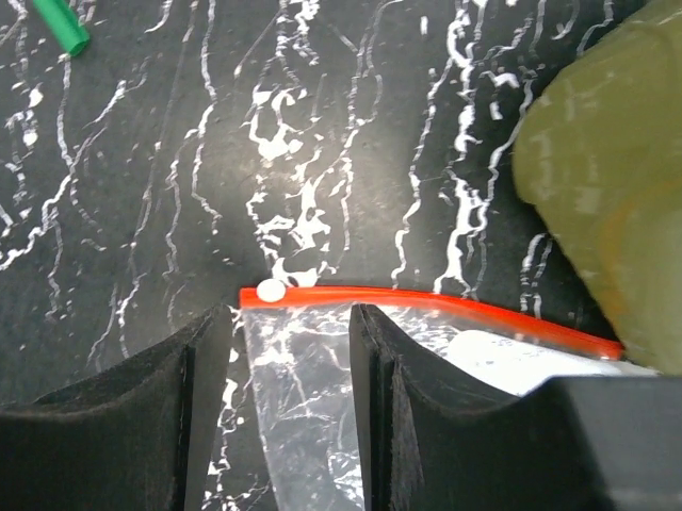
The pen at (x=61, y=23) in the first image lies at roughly 9.1 inches from the camera.
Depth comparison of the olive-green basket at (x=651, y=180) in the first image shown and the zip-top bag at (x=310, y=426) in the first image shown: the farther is the zip-top bag.
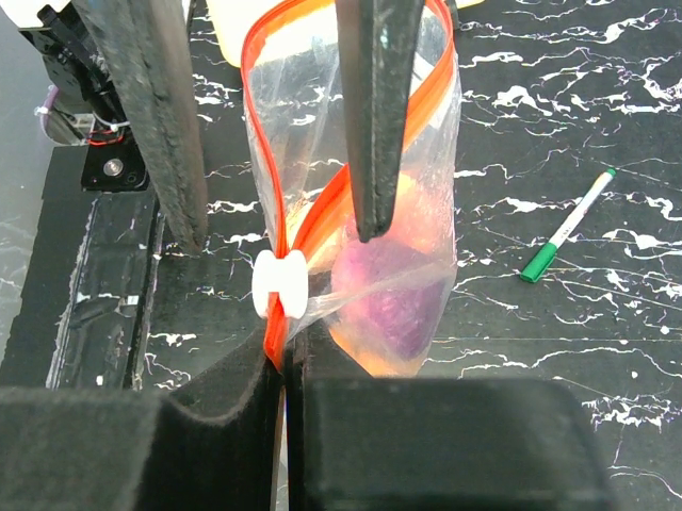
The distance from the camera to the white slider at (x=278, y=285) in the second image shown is 4.2 inches.
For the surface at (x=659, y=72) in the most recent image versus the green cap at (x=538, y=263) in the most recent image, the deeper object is the surface at (x=659, y=72) in the most recent image.
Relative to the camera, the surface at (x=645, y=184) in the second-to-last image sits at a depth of 7.4 inches.
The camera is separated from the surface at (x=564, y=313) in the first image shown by 12.5 inches.
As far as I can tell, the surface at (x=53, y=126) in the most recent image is 19.3 inches from the camera.
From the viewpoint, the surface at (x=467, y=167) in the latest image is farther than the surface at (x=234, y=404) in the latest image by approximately 15.3 inches.
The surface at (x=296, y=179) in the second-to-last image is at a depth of 10.7 inches.
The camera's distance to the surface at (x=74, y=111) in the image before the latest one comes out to 9.6 inches.
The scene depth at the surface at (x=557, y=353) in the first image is 10.5 inches.
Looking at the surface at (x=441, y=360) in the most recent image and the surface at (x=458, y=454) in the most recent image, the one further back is the surface at (x=441, y=360) in the most recent image.
